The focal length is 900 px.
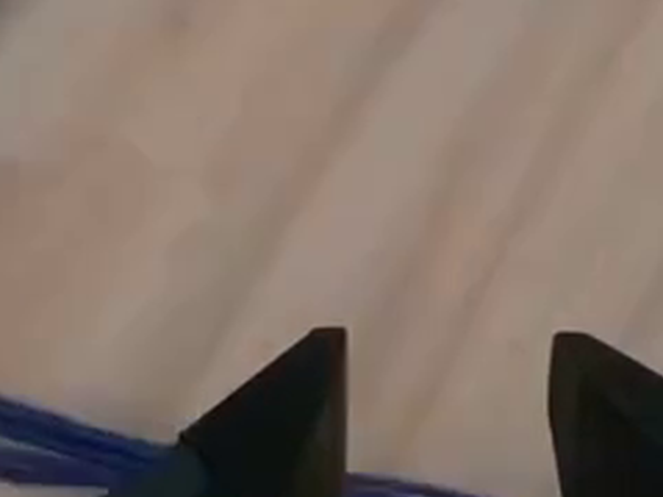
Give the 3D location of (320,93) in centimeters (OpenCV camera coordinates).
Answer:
(-0.3, -4.6, 26.4)

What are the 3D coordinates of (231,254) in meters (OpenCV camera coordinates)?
(-0.027, 0.001, 0.250)

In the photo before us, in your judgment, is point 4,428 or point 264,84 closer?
point 4,428

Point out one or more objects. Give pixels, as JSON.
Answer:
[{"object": "dark purple cable", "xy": [18, 445]}]

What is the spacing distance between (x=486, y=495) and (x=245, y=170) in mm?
111

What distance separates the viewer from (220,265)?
249mm

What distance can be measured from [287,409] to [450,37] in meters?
0.202

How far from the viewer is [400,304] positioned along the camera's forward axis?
0.780 ft

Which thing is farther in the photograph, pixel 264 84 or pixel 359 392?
pixel 264 84

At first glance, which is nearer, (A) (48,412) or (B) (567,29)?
(A) (48,412)

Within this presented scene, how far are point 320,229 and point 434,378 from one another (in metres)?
0.052

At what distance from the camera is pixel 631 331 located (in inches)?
8.90

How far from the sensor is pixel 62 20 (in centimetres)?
28.6

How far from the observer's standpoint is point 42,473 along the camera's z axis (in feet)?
0.755

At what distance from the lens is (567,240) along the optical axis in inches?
9.34

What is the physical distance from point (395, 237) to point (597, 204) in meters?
0.056

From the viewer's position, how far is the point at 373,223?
0.810 ft

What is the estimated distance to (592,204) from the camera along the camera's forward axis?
0.787 feet
